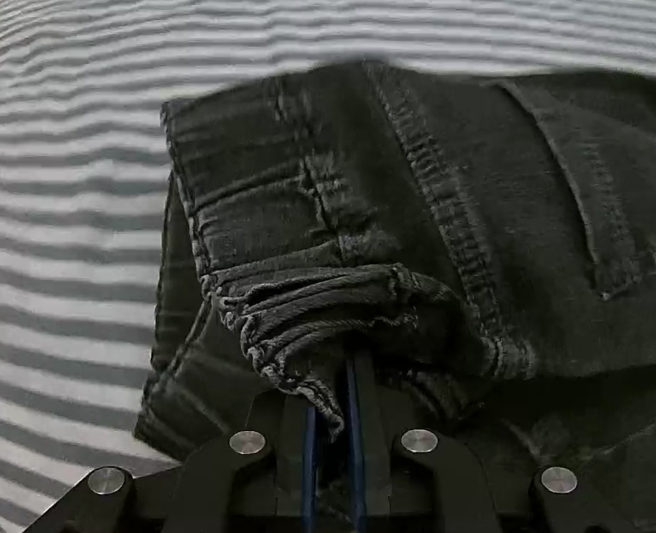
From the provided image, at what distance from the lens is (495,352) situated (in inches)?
4.26

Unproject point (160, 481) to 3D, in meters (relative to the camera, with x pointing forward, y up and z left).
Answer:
(0.071, -0.039, 0.030)

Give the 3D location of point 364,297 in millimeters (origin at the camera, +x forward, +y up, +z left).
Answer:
(105, -7, -9)

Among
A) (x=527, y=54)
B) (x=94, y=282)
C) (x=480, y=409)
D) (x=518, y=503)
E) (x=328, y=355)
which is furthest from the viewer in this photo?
(x=527, y=54)

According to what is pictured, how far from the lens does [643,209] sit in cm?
12.3

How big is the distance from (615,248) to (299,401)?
0.335 feet

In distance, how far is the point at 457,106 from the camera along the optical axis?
13.4 cm

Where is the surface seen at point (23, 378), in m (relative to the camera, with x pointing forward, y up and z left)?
(0.153, -0.048, 0.124)

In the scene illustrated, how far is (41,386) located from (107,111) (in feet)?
0.476

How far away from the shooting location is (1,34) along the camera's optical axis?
270 millimetres

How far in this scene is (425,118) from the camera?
0.425 ft

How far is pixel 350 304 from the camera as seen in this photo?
105 millimetres

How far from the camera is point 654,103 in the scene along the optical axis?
7.17 inches

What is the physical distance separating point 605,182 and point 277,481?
12.8 cm

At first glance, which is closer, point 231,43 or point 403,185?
point 403,185

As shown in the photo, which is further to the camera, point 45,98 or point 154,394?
point 45,98

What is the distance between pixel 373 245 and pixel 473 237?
0.027 meters

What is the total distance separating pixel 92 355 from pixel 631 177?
0.675ft

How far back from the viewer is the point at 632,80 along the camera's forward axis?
0.618 ft

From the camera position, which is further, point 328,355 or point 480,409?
point 480,409

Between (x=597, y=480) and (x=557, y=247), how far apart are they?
0.082 meters

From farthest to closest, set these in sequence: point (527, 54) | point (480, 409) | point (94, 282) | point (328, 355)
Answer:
point (527, 54), point (94, 282), point (480, 409), point (328, 355)

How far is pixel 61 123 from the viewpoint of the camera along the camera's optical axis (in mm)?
213
